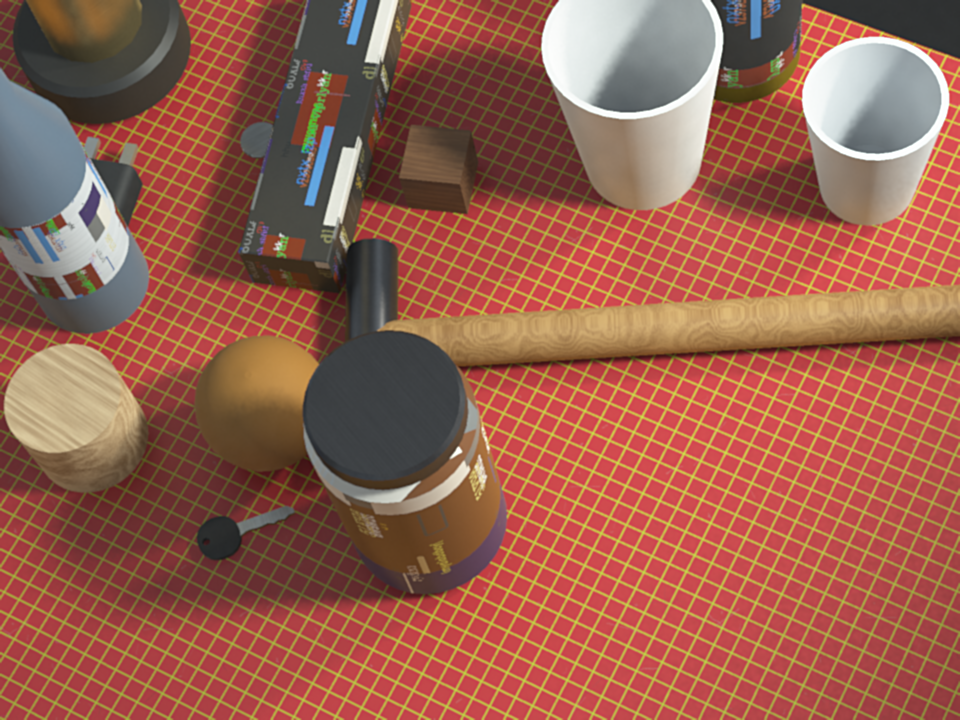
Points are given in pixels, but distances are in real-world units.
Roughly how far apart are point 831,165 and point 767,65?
9.0cm

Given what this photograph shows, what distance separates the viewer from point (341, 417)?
0.90 metres

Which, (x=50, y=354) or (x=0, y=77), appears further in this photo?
(x=50, y=354)

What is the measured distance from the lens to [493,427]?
3.435 feet

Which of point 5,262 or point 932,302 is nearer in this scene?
point 932,302

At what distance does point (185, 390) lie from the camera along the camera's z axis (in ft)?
3.53

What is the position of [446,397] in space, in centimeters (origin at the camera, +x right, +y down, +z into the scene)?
(-1.4, 1.6, 89.5)

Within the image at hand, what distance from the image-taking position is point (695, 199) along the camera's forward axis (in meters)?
1.09

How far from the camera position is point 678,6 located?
102.9 cm

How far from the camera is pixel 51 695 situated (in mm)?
1015

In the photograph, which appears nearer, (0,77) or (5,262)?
(0,77)

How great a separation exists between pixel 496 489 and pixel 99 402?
20.1 cm

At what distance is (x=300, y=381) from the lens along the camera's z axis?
100.7 cm

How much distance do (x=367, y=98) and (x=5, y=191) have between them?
21.3 cm

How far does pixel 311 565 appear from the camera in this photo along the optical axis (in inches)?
40.44

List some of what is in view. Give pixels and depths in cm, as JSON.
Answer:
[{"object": "key", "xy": [233, 532], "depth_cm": 103.6}, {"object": "block", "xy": [439, 169], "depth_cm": 107.7}]

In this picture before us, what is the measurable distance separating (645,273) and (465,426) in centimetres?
20.8

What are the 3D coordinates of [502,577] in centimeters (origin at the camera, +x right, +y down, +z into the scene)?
(1.1, 10.5, 101.3)
